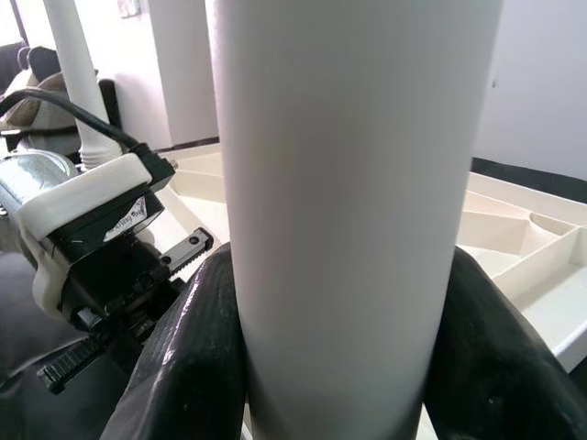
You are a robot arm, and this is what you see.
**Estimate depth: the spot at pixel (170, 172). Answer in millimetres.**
171 millimetres or so.

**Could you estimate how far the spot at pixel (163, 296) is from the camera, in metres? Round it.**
Its depth is about 0.19 metres.

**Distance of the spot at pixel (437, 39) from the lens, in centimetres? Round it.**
Maybe 5 centimetres.

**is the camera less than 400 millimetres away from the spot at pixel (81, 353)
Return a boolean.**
true

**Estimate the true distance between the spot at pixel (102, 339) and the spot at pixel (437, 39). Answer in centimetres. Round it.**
I get 19 centimetres.

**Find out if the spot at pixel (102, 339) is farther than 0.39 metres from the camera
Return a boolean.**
false

